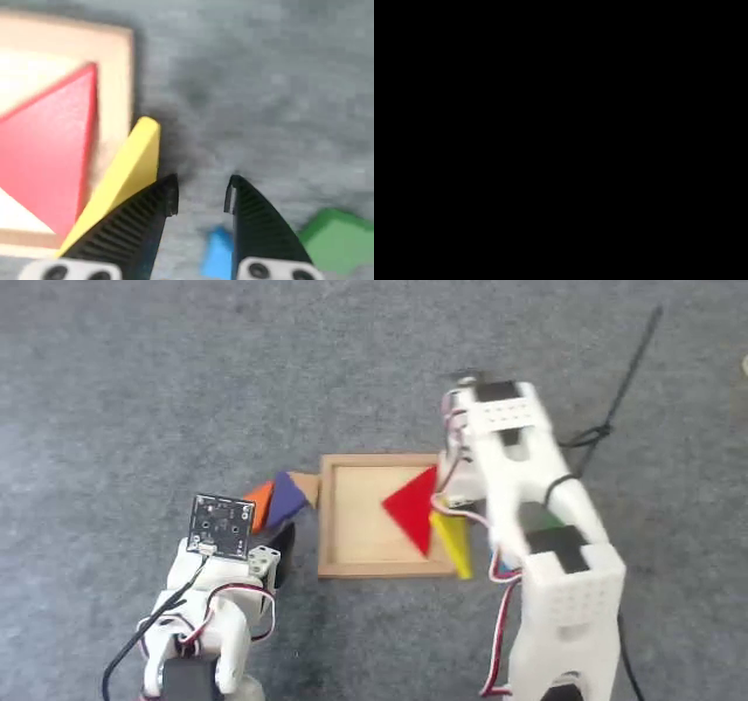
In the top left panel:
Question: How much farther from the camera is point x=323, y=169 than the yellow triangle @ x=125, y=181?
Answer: Approx. 24 mm.

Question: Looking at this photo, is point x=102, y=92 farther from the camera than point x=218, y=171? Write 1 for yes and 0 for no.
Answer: 0

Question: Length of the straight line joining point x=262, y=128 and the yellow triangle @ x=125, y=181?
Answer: Approx. 56 mm.

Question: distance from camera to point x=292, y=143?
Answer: Approx. 108 mm.

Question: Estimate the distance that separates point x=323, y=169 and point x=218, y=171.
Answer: Approx. 46 mm.

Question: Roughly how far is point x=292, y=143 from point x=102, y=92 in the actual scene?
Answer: Approx. 76 mm.

